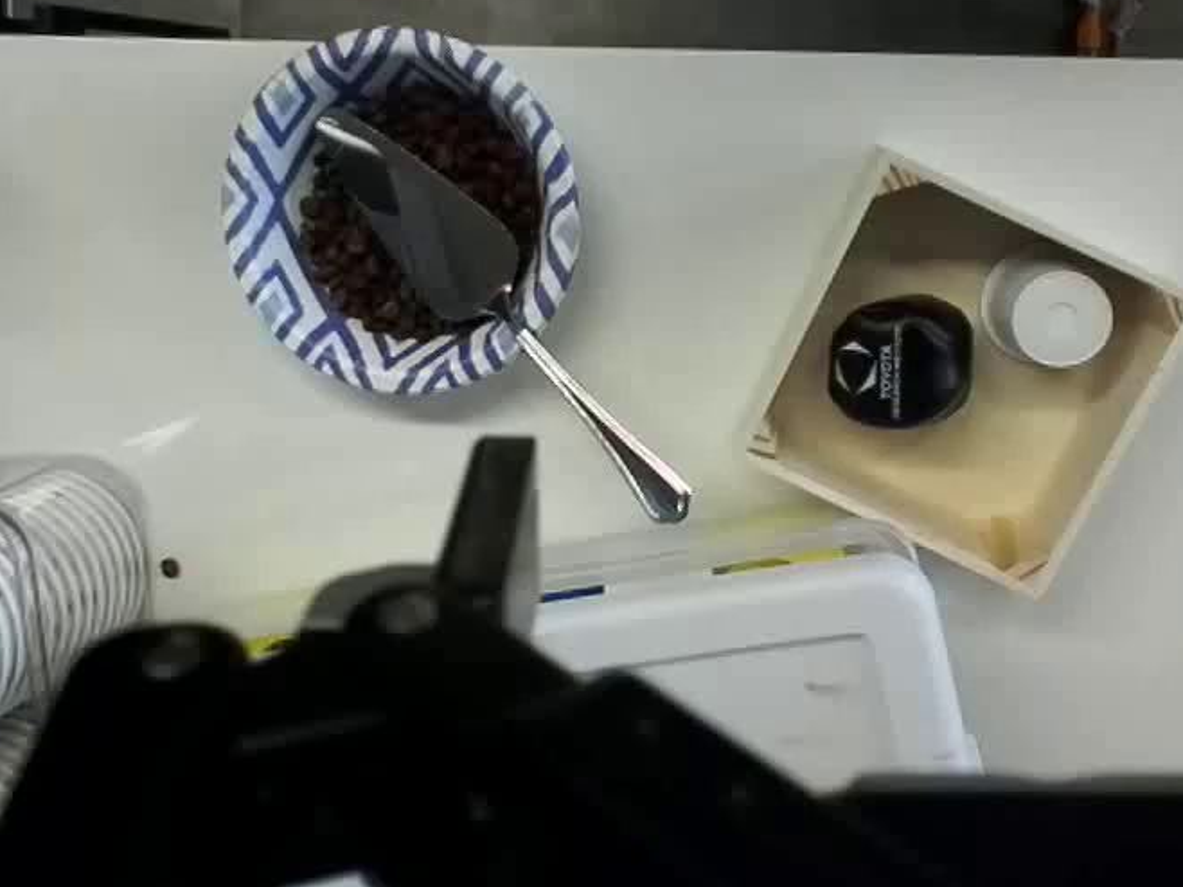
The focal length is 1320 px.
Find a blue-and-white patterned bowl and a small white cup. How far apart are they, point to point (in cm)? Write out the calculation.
Blue-and-white patterned bowl: pixel (380, 58), depth ≈ 53.7 cm
Small white cup: pixel (1041, 297), depth ≈ 50.3 cm
Difference in the image plane ≈ 27.7 cm
Depth difference = 53.7 − 50.3 = 3.4 cm
Total distance = √(difference in the image plane² + depth difference²) = √(27.7² + 3.4²) = 27.9 cm
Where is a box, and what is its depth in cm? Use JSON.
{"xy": [978, 481], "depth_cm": 56.7}
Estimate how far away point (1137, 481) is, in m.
0.56
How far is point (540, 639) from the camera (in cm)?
46.4
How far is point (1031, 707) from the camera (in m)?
0.58
